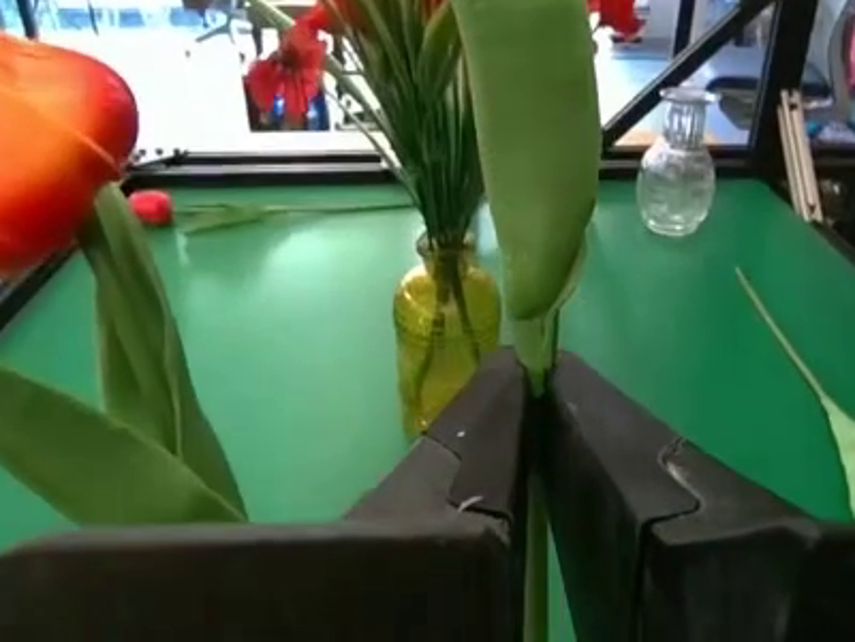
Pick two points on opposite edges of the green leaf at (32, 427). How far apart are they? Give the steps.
Physical span ~ 1.2 cm
Endpoints: (7, 468), (56, 392)
Apparent span = sqrt((56 - 7)**2 + (468 - 392)**2) = 90 px
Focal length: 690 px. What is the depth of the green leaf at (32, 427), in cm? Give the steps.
Distance = focal length * physical span / apparent span = 690 * 1.2 / 90 = 9.2 cm
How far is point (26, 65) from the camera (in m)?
0.097
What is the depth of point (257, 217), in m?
0.708
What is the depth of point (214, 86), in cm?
389.2
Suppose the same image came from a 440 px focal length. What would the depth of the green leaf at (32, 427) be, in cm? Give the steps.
Distance = focal length * physical span / apparent span = 440 * 1.2 / 90 = 5.9 cm
